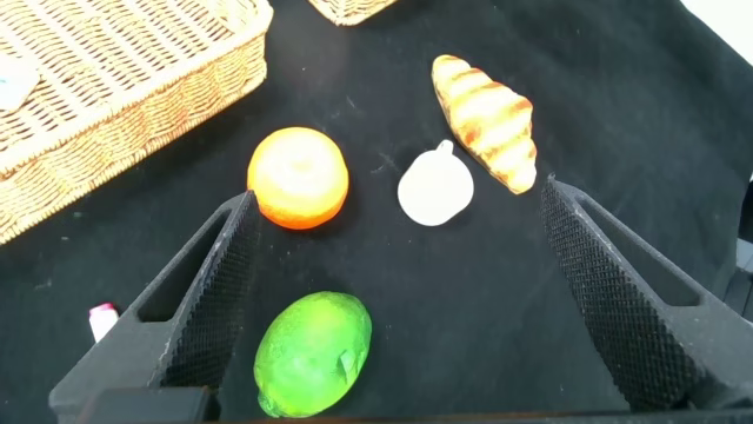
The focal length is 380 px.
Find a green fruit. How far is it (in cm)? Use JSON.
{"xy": [314, 353], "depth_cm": 21.5}
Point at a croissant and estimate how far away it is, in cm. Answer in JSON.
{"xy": [485, 120], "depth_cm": 34.2}
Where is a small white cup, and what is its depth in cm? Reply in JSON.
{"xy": [435, 186], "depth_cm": 30.2}
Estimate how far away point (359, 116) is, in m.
0.35
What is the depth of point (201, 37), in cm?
32.9
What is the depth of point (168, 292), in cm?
8.0
